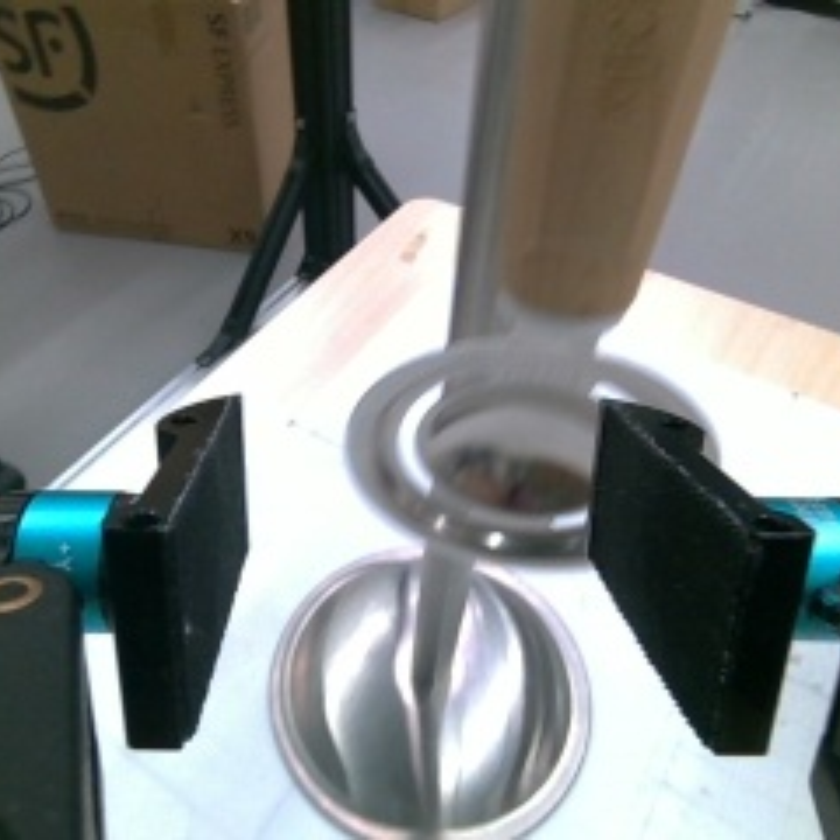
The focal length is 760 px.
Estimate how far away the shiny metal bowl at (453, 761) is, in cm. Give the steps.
True span ≈ 14.4 cm
Opposite edges: (274, 694), (586, 694)
Apparent span = 586 - 274 = 312 px
Distance from the camera = focal length · true span / apparent span = 760 · 14.4 / 312 = 35.1 cm
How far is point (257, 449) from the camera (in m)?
0.46
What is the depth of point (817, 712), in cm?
34.6
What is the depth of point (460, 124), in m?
2.04
